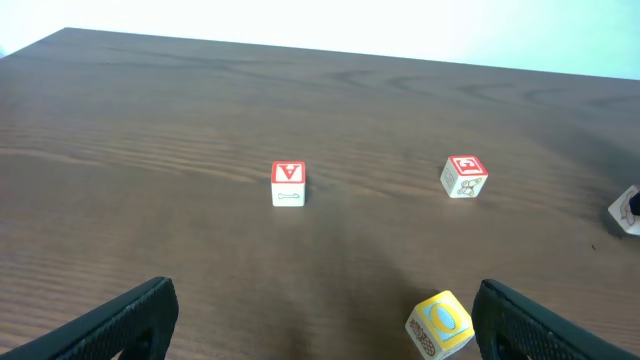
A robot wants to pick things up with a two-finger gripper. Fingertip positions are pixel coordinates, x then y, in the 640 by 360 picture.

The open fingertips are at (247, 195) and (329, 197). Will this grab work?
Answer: Yes

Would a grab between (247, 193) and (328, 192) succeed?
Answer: Yes

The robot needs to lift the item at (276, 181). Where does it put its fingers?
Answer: [[261, 190], [315, 190]]

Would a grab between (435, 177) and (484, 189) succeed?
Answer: Yes

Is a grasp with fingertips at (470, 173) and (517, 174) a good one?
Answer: No

